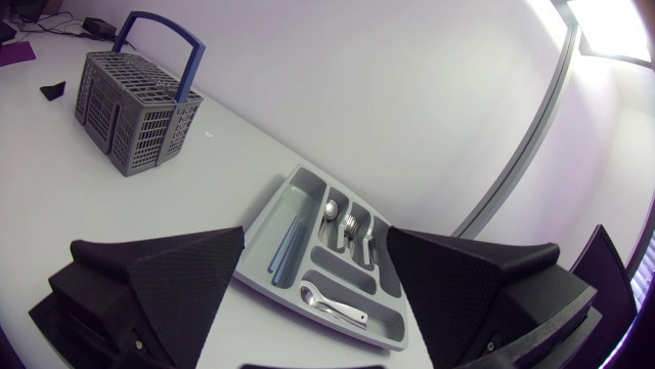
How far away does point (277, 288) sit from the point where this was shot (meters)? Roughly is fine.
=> 0.24 metres
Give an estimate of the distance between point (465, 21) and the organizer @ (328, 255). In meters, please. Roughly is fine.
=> 0.92 metres
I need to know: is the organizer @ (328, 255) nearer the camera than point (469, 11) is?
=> yes
